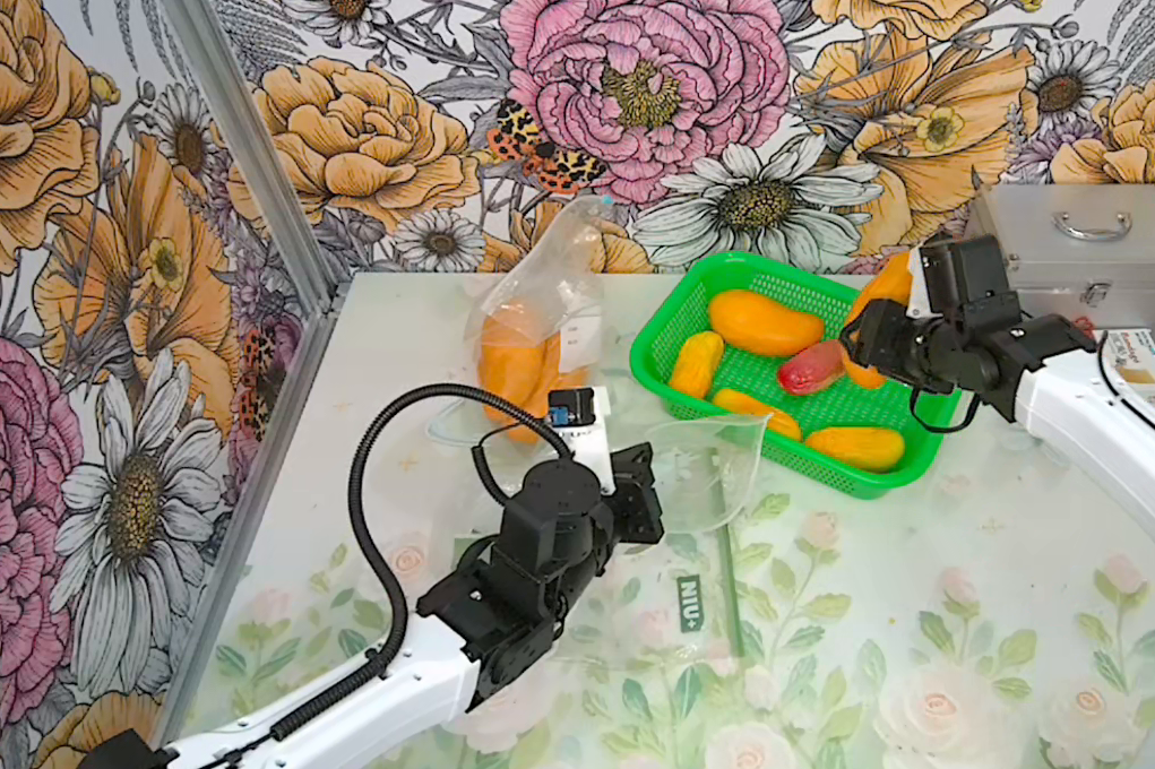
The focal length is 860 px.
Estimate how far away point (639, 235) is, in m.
1.213
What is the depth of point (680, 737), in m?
0.846
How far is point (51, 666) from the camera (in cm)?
75.4
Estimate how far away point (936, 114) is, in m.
1.066
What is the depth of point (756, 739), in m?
0.846
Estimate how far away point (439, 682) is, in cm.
54.7
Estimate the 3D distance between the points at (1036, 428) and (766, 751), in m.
0.430
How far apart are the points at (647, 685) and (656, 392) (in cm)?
32.5
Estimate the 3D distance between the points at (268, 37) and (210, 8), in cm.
6.1
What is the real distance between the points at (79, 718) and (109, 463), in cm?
23.3
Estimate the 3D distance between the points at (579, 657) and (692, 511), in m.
0.214
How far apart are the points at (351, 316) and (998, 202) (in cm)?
90.5
